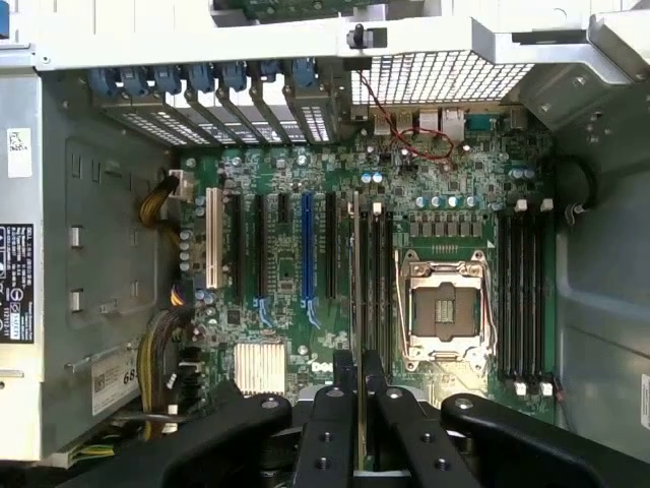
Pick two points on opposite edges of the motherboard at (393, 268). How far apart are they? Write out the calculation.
Physical size ≈ 31.6 cm
Edges: (181, 268), (554, 268)
Apparent size = 554 - 181 = 373 px
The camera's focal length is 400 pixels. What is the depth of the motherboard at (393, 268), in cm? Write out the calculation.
Depth = focal length × physical size / apparent size = 400 × 31.6 / 373 = 33.9 cm
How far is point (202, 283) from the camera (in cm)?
35.3
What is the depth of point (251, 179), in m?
0.35
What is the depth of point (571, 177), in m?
0.30
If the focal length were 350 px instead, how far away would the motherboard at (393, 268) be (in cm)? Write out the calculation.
Depth = focal length × physical size / apparent size = 350 × 31.6 / 373 = 29.7 cm
